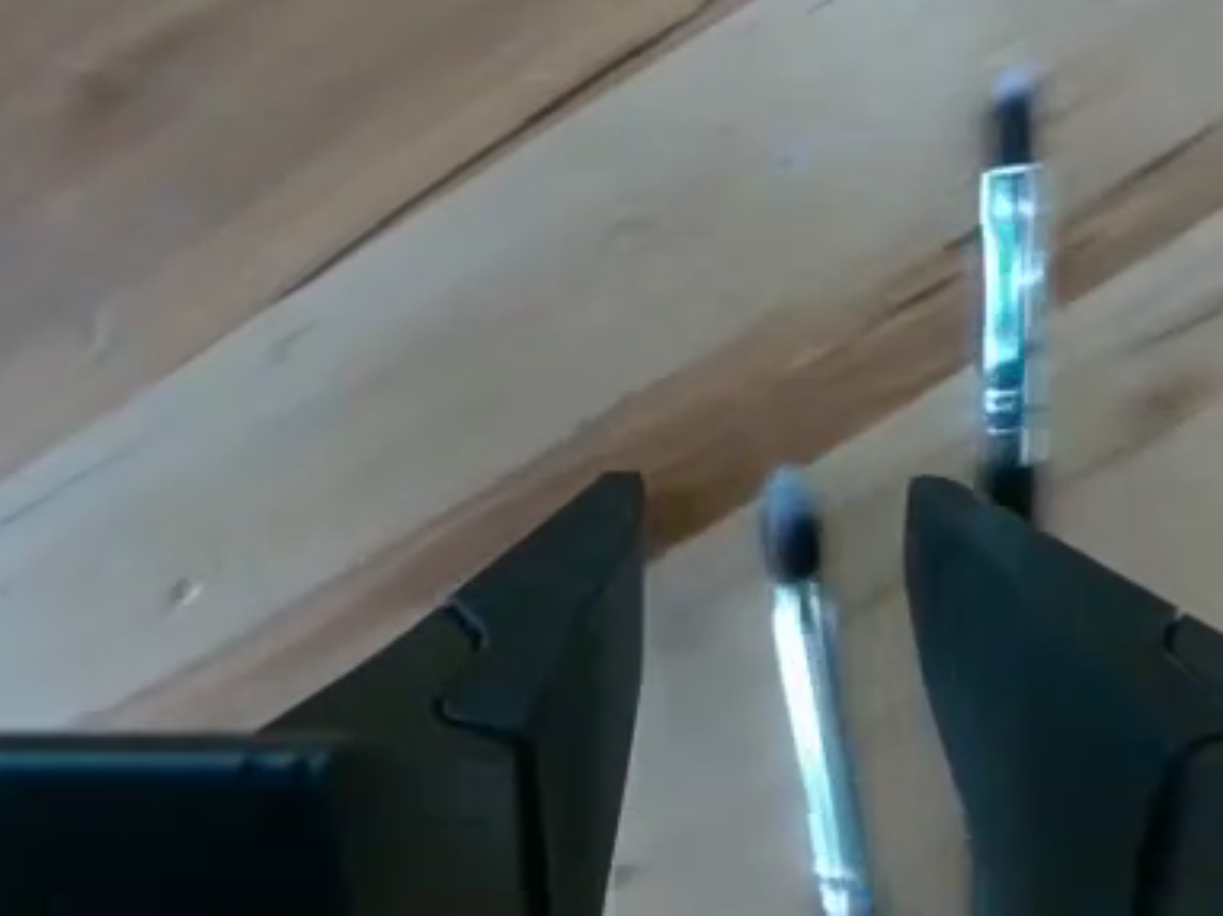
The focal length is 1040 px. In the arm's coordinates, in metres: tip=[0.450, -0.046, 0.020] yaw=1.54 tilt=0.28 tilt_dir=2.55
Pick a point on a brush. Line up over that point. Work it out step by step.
Brush: pixel (801, 693)
Going straight down, the gripper lands at: (765, 524)
Error right in the picture ≈ 0.005 m
Error up in the picture ≈ -0.020 m
Picture right, in the arm's axes = (cos(yaw), sin(yaw)) = (cos(1.54), sin(1.54)) = (0.031, 1.000)
Picture up, in the arm's axes = (-sin(yaw), cos(yaw)) = (-1.000, 0.031)
Move = error right × picture right + error up × picture up = 0.005 × (0.031, 1.000) + (-0.020) × (-1.000, 0.031) = (0.020, 0.004) m
Goal = tip + move = (0.450, -0.046) + (0.020, 0.004) = (0.470, -0.042) m
Distance to move = √(0.020² + 0.004²) = 0.02040 m
Lined up before the move (within 0.02 m)? 0.02040 ≥ 0.02, so no
